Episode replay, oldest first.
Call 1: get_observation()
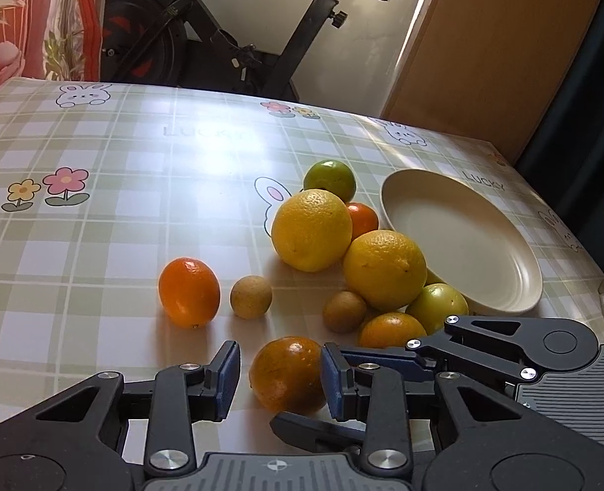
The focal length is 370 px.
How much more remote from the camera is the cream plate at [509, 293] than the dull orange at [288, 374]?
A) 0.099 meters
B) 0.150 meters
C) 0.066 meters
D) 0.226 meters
B
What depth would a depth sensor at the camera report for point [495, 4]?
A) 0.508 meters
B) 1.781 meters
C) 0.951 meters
A
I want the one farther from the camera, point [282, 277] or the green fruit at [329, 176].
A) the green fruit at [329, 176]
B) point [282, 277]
A
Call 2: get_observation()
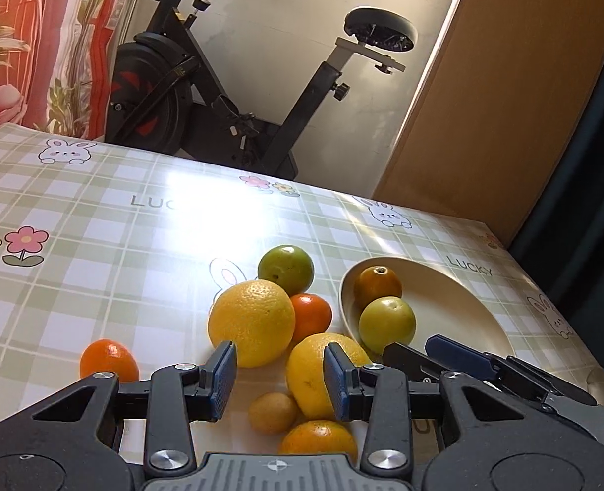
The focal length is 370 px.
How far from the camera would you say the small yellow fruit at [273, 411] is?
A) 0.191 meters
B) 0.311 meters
A
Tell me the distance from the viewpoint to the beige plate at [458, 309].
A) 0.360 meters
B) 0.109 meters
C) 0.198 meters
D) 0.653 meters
A
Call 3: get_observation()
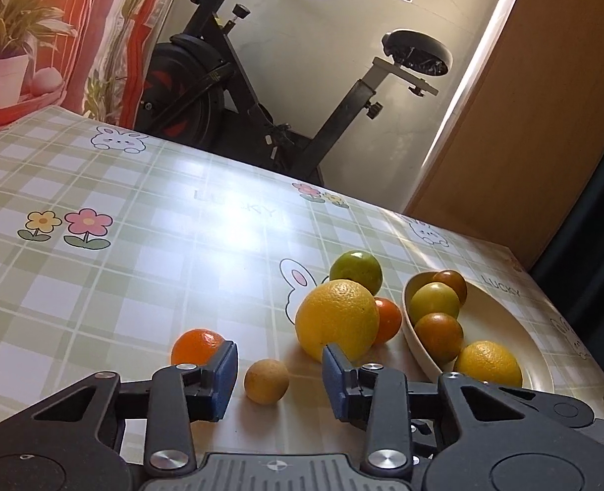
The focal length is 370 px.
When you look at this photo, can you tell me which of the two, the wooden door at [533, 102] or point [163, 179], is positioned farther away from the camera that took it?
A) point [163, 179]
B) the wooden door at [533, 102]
B
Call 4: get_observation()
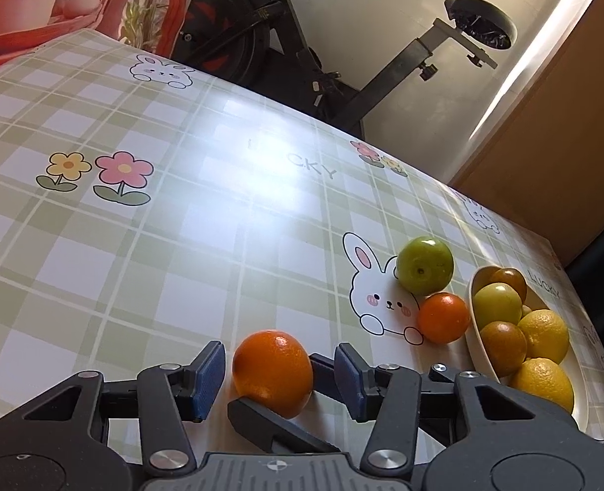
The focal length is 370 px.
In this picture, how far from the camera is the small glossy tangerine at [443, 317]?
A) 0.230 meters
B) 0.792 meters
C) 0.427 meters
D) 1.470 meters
A
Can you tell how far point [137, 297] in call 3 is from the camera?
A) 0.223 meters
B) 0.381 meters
A
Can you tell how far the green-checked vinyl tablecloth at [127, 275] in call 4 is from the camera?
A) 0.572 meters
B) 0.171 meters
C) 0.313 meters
B
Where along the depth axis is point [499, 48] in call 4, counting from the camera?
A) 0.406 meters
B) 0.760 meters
B
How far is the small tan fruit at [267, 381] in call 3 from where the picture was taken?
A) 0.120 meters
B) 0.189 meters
B
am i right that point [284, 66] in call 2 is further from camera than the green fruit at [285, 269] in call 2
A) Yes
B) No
A
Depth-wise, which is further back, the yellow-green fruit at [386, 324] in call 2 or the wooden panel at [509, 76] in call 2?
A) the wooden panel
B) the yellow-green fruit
A
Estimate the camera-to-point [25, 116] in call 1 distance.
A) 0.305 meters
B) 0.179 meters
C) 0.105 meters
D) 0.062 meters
A
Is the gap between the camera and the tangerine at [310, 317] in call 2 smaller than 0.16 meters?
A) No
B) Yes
A
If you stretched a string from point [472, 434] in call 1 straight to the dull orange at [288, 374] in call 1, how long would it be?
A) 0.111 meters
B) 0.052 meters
A
